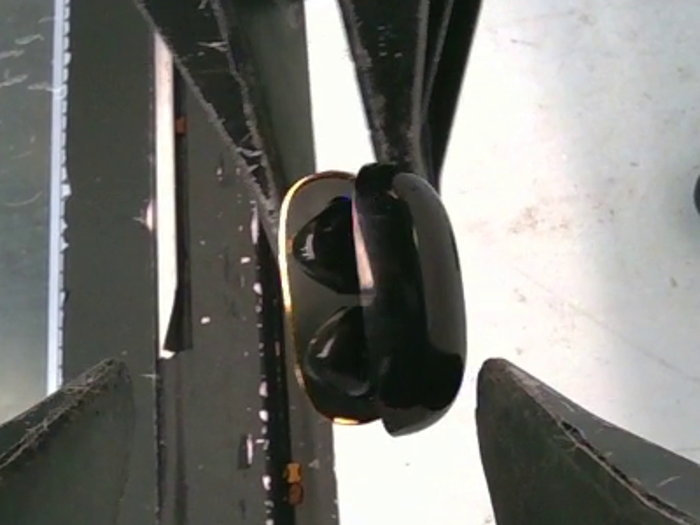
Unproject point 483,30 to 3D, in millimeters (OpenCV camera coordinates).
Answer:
(71, -123, 409)

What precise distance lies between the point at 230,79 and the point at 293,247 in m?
0.036

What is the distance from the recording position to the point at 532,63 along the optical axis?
398 millimetres

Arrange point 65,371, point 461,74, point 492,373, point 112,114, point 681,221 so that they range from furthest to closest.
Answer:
1. point 112,114
2. point 65,371
3. point 681,221
4. point 461,74
5. point 492,373

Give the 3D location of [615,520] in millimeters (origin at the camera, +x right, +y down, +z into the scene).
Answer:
(29, 28, 82)

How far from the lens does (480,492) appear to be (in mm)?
353

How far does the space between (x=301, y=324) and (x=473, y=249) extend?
24.0 centimetres

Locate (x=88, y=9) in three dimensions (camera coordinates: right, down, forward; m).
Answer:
(-0.165, -0.159, 0.468)

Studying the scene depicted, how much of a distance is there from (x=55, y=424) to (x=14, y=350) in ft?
1.158

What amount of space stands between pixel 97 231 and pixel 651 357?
300 millimetres

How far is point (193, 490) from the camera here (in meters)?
0.380

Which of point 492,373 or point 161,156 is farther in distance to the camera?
point 161,156

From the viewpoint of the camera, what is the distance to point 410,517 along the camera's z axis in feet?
1.172

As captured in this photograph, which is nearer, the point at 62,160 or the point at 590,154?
the point at 590,154

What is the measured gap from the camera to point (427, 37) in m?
0.160

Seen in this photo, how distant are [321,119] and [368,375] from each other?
29.1cm

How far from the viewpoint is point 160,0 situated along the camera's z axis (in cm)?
14.1

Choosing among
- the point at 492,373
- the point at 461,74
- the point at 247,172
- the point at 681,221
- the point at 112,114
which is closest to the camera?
the point at 492,373

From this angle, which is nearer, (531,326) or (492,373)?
(492,373)

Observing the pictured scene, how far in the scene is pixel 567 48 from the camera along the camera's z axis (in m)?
0.396

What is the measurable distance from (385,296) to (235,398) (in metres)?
0.265

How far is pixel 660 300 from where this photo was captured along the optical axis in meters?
0.356

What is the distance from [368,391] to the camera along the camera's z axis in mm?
150
